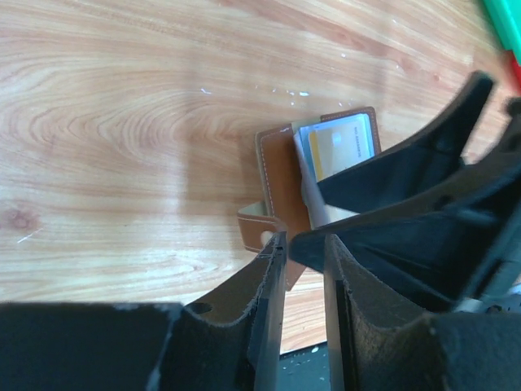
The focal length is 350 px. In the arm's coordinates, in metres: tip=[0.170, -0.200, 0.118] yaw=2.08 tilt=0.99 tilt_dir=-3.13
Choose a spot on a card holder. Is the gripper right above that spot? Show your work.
Card holder: at (279, 213)
Going straight down, the gripper lands at: (208, 214)
Error right in the picture ≈ 0.048 m
Error up in the picture ≈ 0.000 m
Picture right, in the arm's axes = (cos(yaw), sin(yaw)) = (cos(2.08), sin(2.08)) = (-0.487, 0.873)
Picture up, in the arm's axes = (-sin(yaw), cos(yaw)) = (-0.873, -0.487)
Move = error right × picture right + error up × picture up = 0.048 × (-0.487, 0.873) + 0.000 × (-0.873, -0.487) = (-0.023, 0.042) m
Target = tip + move = (0.170, -0.200) + (-0.023, 0.042) = (0.147, -0.158) m
Distance to move = √((-0.023)² + 0.042²) = 0.048 m
Lined up (within 0.02 m)? 0.048 ≥ 0.02, so no
